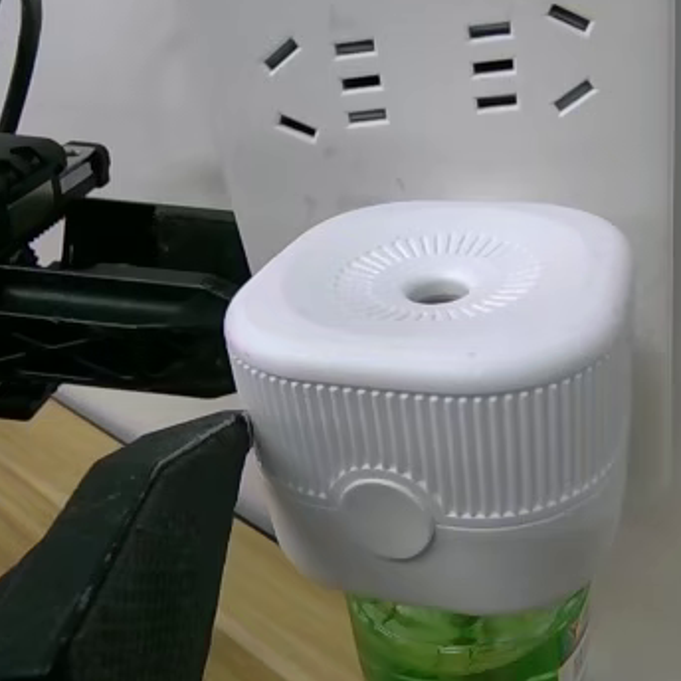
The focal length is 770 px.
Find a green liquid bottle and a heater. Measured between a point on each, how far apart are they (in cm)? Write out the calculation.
Green liquid bottle: pixel (464, 658), depth ≈ 12.3 cm
Heater: pixel (434, 383), depth ≈ 8.9 cm
Gap across the image ≈ 4.6 cm
Depth gap = 12.3 − 8.9 = 3.4 cm
Total distance = √(gap across the image² + depth gap²) = √(4.6² + 3.4²) = 5.7 cm
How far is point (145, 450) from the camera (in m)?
0.08
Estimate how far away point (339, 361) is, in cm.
9.0
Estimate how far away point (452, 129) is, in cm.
13.3
